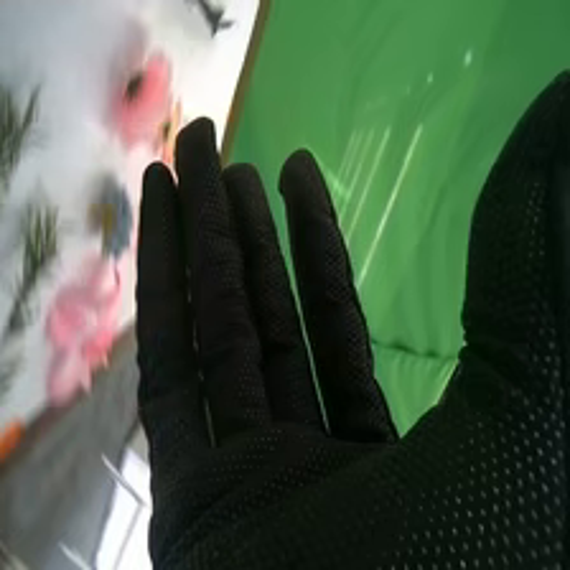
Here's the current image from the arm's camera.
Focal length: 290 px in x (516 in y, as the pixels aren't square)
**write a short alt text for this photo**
a black-gloved hand held open in front of a shiny green surface and some blurry flowers.

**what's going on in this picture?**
a hand in a dark dotted glove is spread out close to the camera, with a glossy green area on one side and pink flowers and greenery on a white background on the other.

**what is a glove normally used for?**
covering and protecting the hand

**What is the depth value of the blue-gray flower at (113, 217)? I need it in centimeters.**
22.1

